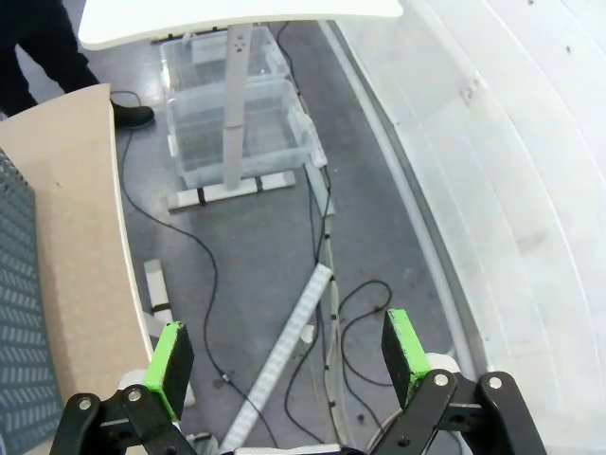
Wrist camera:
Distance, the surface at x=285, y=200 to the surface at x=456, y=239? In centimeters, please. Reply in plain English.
Roughly 69 centimeters in a straight line.
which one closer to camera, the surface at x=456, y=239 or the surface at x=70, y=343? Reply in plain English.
The surface at x=70, y=343 is closer to the camera.
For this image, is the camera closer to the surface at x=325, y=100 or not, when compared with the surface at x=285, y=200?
no
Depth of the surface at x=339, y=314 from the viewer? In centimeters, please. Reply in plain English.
It's 124 centimeters away.
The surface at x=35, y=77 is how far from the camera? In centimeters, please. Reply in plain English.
The surface at x=35, y=77 sits about 131 centimeters away.
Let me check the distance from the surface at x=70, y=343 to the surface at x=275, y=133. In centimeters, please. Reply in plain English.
It comes to 128 centimeters.
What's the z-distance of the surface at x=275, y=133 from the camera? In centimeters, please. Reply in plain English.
I'd estimate 143 centimeters.
